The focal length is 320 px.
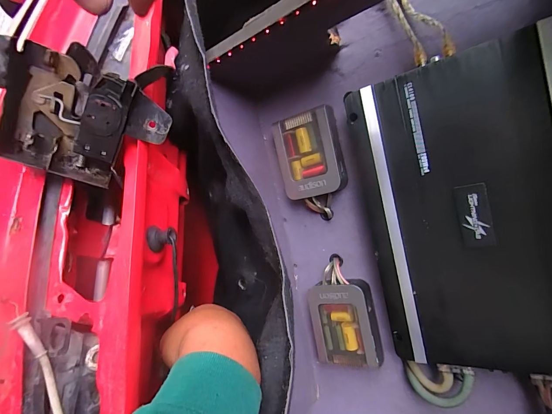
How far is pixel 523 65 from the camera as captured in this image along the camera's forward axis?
1.083ft

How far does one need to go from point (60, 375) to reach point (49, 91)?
212 millimetres

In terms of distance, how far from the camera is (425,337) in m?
0.396

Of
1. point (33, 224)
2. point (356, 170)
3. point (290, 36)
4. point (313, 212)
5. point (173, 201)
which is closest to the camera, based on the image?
point (33, 224)

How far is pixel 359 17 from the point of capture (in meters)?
0.435

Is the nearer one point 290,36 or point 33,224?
point 33,224

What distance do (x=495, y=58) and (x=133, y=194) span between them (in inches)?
15.25

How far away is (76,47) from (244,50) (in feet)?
0.645

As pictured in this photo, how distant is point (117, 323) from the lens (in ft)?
0.737

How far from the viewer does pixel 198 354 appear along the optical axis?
0.221 meters

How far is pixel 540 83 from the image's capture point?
33.3 centimetres

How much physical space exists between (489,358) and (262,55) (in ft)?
1.484

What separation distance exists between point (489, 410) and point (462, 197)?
0.289 metres

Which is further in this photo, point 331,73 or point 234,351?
point 331,73

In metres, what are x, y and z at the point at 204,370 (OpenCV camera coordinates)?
(-0.048, 0.109, 0.211)

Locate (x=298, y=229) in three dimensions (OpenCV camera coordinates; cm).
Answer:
(3.7, 3.8, 52.2)

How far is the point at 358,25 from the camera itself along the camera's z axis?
1.443 feet

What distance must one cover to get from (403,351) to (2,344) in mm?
419

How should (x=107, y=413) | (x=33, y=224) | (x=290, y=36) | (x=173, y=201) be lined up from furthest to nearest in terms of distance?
(x=290, y=36) > (x=173, y=201) > (x=33, y=224) > (x=107, y=413)

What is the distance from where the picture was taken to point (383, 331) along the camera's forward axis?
47.1cm

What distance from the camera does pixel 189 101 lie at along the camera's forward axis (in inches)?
12.84

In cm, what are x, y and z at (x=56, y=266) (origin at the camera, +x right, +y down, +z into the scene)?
(-17.8, 4.8, 25.5)
